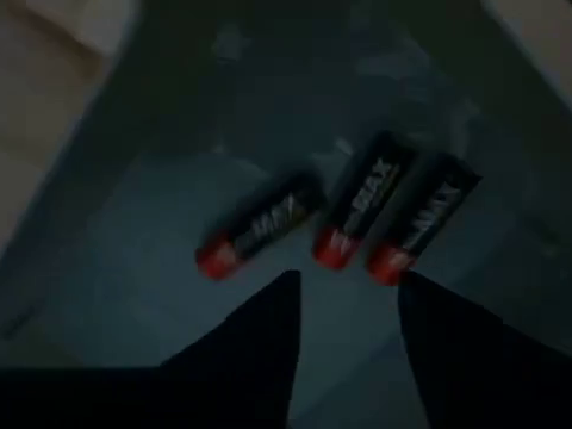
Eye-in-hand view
- Any idea how far the surface at <209, 80> is from the surface at <203, 180>? In cm, please. Leave out the unit.
= 3.4
- The surface at <203, 180>: less than 8.4 cm from camera? True or false?
= False
- What's the depth to the surface at <193, 106>? In cm, please. Leave out the unit.
= 12.5
- i need the depth for the surface at <474, 222>
In cm, please. Leave out the unit.
= 14.1
- Is the camera more than 8 cm away from the surface at <290, 176>? True or false?
= True
- What distance separates the surface at <193, 106> from the surface at <474, 222>? In cm, please. Leave out the unit.
= 10.8
- Calculate the distance from the surface at <290, 176> to the surface at <66, 49>. In cm, please. Leave out the unit.
= 7.8
- distance from camera to the surface at <66, 49>? In cm, please. Leave out the unit.
= 11.9
